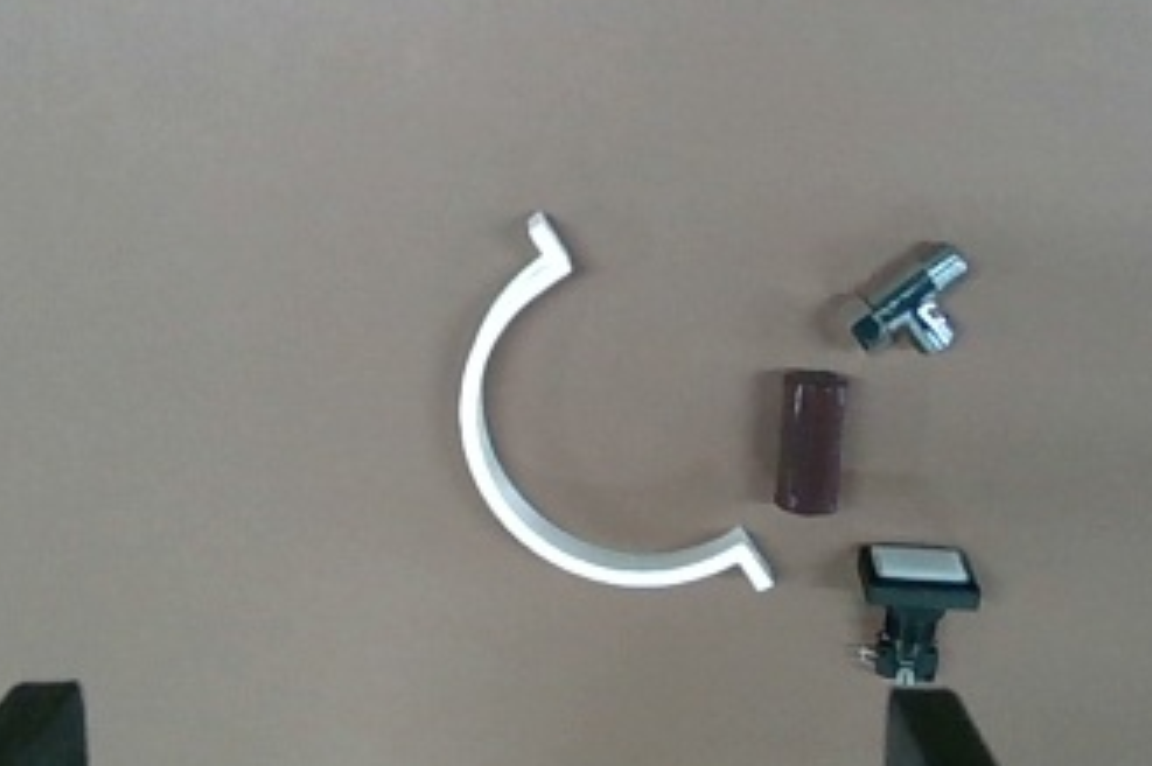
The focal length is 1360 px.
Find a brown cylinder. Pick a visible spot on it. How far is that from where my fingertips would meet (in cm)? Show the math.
Where the fingertips would meet: pixel (486, 765), depth ≈ 16.4 cm
Brown cylinder: pixel (814, 396), depth ≈ 60.0 cm
Forward = object depth − fingertip depth = 60.0 − 16.4 = 43.6 cm
Right of the fingertips ≈ 11.7 cm
Down from the fingertips ≈ 0.1 cm
Total distance = √(forward² + right² + down²) = √(43.6² + 11.7² + 0.1²) = 45.1 cm
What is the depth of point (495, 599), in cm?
64.9
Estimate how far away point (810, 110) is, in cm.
60.3
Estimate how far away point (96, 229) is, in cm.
62.9
